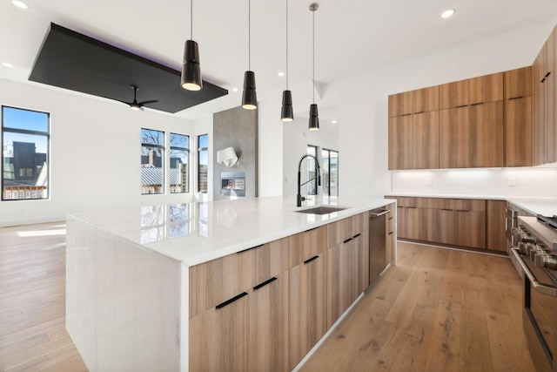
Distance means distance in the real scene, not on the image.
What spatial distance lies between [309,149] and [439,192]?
4156mm

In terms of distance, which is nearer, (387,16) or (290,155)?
(387,16)

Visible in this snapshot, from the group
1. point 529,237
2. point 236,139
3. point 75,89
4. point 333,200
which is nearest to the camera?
point 529,237

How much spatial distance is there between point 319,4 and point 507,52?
2.82 metres

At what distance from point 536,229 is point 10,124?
28.3 feet

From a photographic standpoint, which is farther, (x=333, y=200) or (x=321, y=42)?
(x=321, y=42)

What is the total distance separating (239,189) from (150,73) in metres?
3.57

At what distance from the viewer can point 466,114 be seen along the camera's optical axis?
11.7 feet

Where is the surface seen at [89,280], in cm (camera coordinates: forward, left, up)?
(134, 102, -51)

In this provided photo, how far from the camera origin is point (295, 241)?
4.15ft

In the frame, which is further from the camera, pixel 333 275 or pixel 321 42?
pixel 321 42

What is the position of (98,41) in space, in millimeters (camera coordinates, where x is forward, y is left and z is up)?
(3598, 2602, 2092)

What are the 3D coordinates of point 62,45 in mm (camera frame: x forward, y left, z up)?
(3477, 3026, 1960)

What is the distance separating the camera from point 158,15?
126 inches

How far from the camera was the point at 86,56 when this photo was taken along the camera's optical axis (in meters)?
3.75

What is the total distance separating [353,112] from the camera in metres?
4.94

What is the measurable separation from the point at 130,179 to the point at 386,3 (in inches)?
290

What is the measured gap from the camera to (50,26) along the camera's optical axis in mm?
3211

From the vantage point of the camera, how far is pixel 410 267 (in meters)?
2.97

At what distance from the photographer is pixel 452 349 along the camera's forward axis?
1.57m

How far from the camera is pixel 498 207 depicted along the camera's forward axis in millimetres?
3266

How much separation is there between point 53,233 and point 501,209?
24.4 ft

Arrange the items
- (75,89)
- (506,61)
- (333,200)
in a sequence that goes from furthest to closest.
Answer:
(75,89) → (506,61) → (333,200)
